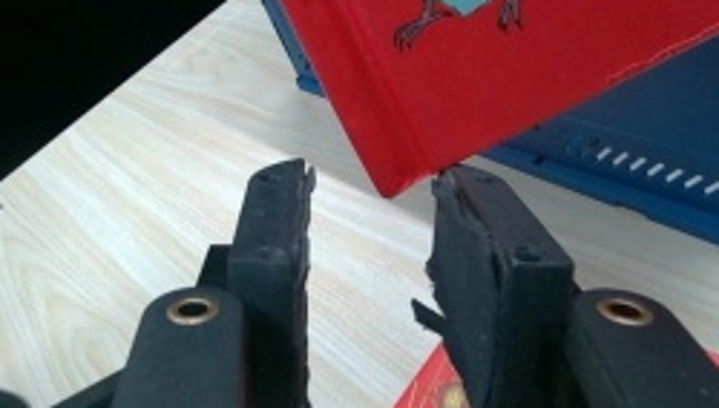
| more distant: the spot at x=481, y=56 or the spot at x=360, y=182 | The spot at x=360, y=182. |
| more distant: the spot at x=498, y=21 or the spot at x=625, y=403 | The spot at x=498, y=21. |
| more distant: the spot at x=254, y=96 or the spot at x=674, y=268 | The spot at x=254, y=96. |
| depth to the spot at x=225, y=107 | 15.2 inches. |
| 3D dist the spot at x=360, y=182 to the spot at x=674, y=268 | 5.4 inches. |
